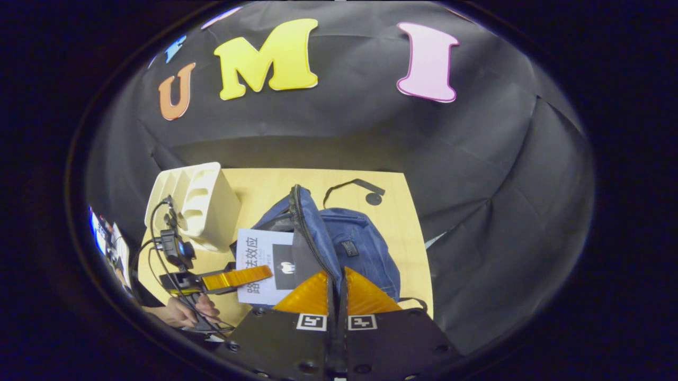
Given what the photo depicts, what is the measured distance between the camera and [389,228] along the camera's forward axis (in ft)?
1.697

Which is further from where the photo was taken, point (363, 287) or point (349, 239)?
point (349, 239)

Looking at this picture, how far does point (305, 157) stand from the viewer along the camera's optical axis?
0.618m

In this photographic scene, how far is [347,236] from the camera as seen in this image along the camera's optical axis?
0.423 meters

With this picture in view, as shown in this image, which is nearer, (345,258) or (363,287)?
(363,287)

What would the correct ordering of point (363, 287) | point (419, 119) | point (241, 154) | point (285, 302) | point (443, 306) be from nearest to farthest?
point (285, 302), point (363, 287), point (419, 119), point (241, 154), point (443, 306)

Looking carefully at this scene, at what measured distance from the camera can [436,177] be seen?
589mm

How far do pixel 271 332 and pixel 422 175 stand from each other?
2.309ft

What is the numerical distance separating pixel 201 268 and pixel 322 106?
691 mm

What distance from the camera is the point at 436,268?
90.5 cm

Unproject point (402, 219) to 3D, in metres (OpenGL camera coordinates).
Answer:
(0.216, -0.047, -0.536)

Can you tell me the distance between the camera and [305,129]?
494 mm

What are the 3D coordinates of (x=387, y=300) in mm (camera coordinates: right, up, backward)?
(32, -64, -88)

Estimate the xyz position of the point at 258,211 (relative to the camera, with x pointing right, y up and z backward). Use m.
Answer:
(-0.264, -0.019, -0.555)

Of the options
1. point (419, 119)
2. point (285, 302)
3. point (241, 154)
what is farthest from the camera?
point (241, 154)

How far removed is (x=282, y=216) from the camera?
0.477 m

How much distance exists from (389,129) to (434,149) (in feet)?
0.604

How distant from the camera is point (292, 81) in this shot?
360 millimetres

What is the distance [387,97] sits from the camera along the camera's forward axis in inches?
14.50

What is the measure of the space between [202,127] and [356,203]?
721 mm

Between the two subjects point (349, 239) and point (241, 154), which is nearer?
point (349, 239)

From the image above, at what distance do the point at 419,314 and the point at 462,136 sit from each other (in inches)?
23.66

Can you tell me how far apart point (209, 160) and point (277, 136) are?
0.414 metres
